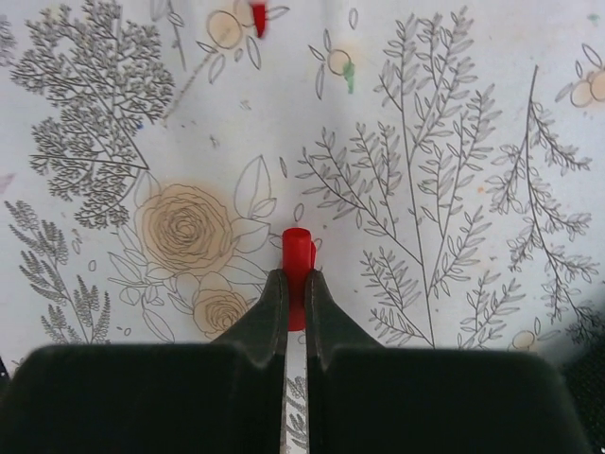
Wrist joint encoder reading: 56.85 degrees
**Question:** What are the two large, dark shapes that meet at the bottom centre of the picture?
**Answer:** They are the fingers of a gripper.

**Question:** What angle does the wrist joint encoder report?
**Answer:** 56.85 degrees

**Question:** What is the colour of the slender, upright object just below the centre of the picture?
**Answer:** Red

**Question:** Tell me how far into the scene the spot at [211, 303] sits, measured from the camera. Answer in inches.
**Answer:** roughly 6.4 inches

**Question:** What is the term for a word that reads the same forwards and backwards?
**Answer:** Such a word is called a palindrome.

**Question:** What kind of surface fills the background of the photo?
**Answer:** A pale surface with a floral and leaf pattern

**Question:** Compute the depth of the spot at [66, 212] in camera coordinates. Answer in inches.
**Answer:** roughly 6.0 inches

